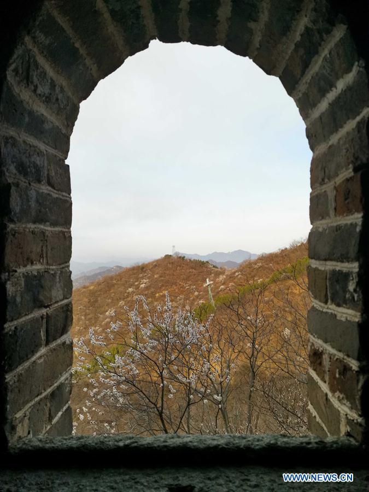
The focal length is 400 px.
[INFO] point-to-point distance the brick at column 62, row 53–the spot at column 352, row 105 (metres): 1.10
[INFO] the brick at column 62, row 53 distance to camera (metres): 1.54
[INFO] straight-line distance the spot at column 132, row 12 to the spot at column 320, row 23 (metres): 0.72
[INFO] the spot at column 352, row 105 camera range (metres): 1.44
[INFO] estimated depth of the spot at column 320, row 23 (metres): 1.46
